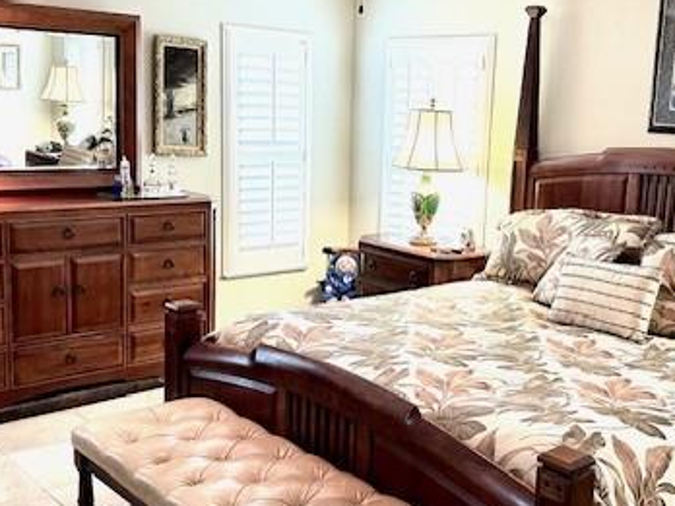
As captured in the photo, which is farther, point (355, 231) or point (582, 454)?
point (355, 231)

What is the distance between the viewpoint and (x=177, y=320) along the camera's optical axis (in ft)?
11.2

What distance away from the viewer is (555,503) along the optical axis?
1962 millimetres

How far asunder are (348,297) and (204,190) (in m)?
1.09

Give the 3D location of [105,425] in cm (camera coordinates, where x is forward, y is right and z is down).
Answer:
(292, -76, 57)

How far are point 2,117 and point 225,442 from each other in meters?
2.52

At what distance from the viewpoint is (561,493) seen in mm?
1948

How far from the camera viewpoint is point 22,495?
3558mm

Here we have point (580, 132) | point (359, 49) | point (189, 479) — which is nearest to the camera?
point (189, 479)

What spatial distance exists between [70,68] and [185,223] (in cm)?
101

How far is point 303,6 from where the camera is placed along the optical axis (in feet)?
18.1

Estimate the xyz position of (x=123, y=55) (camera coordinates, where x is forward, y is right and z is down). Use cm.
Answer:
(481, -117, -109)

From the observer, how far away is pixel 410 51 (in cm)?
541

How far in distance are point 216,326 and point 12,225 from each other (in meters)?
1.54

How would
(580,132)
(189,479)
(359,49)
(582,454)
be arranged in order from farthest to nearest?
(359,49) > (580,132) > (189,479) > (582,454)

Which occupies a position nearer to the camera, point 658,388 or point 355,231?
point 658,388

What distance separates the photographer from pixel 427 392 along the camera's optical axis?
2.58 metres

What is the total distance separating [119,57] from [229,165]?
0.93 meters

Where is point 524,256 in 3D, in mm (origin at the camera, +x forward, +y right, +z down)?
(4113, 917, 19)

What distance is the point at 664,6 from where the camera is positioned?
4.01 meters

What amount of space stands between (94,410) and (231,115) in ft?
6.31

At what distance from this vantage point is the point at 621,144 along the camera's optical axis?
4.29 meters
